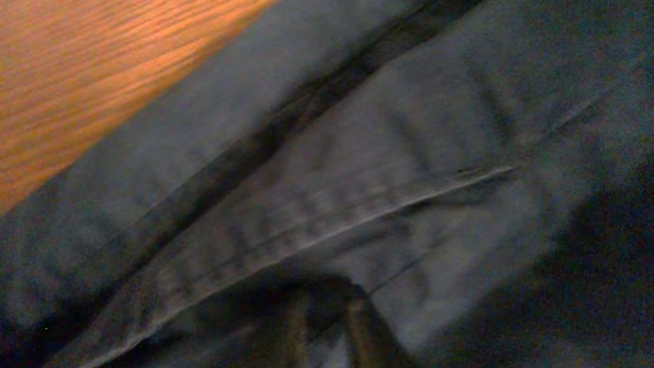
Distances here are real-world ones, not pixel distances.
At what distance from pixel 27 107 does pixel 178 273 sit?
11.0 cm

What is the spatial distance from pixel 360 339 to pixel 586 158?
0.511 ft

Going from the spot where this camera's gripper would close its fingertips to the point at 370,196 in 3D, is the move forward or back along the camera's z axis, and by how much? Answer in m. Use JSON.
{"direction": "forward", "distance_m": 0.048}

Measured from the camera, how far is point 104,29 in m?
0.156

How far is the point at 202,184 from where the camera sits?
0.483 ft

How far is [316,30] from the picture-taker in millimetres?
147

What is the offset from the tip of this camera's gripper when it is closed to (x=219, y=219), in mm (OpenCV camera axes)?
(-46, -19, 49)

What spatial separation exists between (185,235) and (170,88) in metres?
0.066

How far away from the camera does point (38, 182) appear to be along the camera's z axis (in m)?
0.151

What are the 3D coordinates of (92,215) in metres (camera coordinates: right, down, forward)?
(-0.104, 0.013, 0.145)

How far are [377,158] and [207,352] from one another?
0.351ft

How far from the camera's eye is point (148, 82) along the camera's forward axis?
0.152 meters

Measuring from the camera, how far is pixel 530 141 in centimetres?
15.4

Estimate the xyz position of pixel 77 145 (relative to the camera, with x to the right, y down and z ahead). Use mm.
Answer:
(-115, -18, 151)

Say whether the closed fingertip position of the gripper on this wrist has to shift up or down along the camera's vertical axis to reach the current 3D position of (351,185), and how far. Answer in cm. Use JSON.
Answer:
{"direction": "up", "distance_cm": 3.4}

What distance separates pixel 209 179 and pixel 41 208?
7.7 cm

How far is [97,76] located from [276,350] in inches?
6.23

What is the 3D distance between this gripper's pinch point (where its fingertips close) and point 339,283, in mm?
46

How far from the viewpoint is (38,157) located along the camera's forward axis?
152 mm

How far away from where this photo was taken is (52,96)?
0.155 m

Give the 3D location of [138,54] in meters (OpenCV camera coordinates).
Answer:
(-0.088, -0.061, 0.153)

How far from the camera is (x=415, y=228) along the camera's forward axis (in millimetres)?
149
